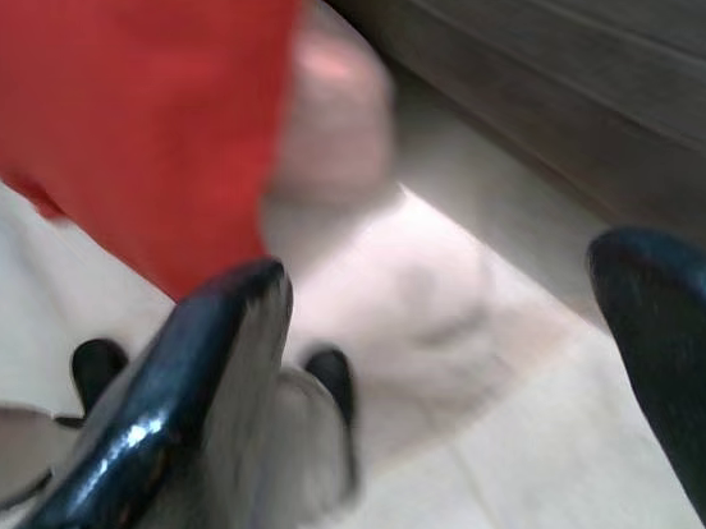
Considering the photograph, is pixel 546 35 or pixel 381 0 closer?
pixel 546 35

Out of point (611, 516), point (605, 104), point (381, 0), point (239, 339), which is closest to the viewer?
point (239, 339)

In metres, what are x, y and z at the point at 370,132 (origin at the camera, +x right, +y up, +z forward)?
(0.013, 0.105, 0.403)

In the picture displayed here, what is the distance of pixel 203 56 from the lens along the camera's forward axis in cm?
25.1

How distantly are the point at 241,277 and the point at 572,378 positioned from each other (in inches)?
24.65

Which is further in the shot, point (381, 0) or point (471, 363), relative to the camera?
point (471, 363)

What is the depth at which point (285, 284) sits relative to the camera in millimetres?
101

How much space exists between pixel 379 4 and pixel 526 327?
435mm

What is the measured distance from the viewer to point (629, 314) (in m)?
0.08

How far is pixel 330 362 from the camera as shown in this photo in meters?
0.62

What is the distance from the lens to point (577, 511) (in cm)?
62.3

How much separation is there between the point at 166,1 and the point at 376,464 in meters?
0.57

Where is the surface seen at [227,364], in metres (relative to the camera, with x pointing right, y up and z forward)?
(-0.016, -0.013, 0.066)

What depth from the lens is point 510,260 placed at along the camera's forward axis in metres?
0.63

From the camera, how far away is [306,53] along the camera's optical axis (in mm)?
329

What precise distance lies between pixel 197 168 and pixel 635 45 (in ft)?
0.84

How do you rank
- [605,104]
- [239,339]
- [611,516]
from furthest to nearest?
1. [611,516]
2. [605,104]
3. [239,339]

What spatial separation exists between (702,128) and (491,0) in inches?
5.01

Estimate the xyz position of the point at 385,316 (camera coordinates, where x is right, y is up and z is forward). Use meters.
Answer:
(0.040, -0.065, 0.642)

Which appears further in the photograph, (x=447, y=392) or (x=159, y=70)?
(x=447, y=392)

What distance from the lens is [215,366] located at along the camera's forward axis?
0.06 metres

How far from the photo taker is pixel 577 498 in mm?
623

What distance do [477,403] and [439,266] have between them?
0.576ft
